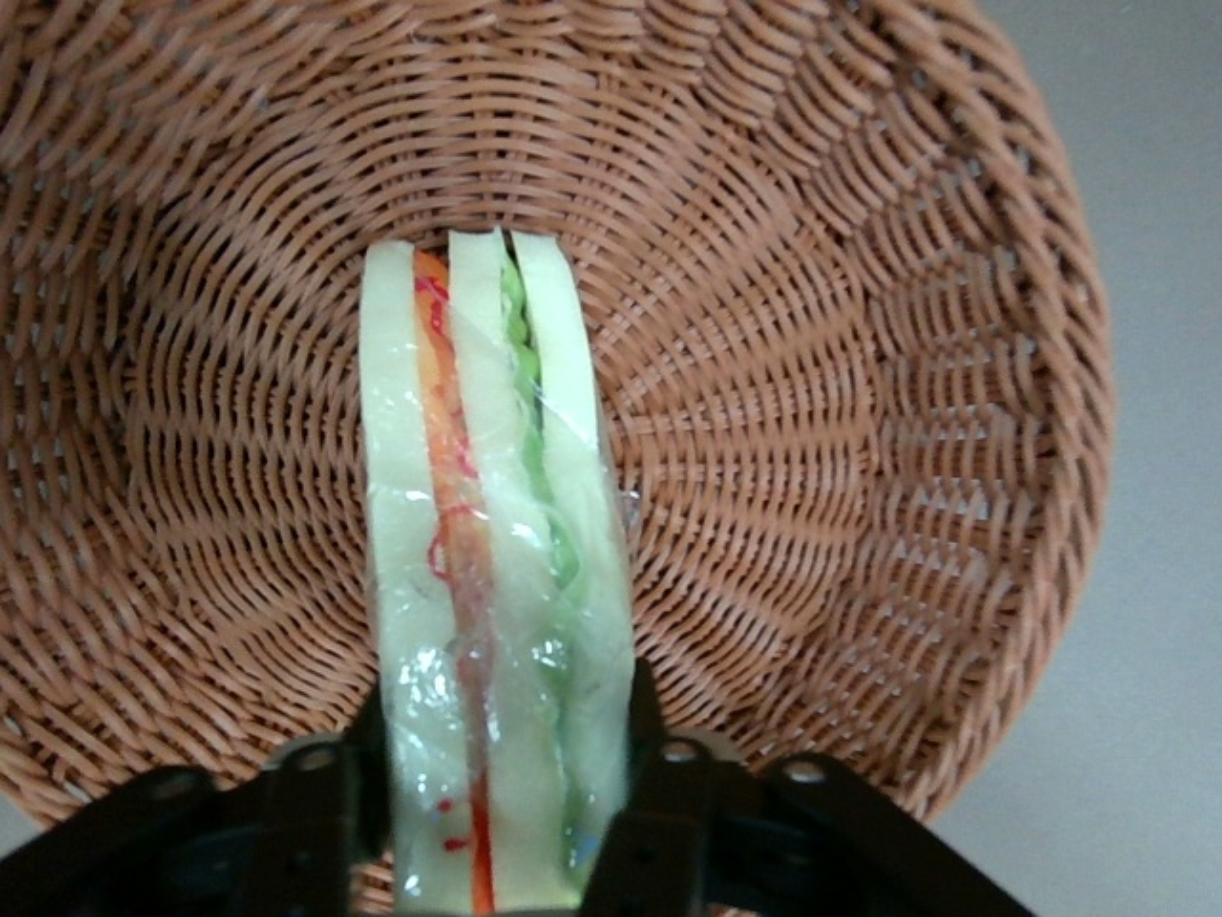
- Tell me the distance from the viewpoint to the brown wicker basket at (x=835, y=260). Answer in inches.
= 8.0
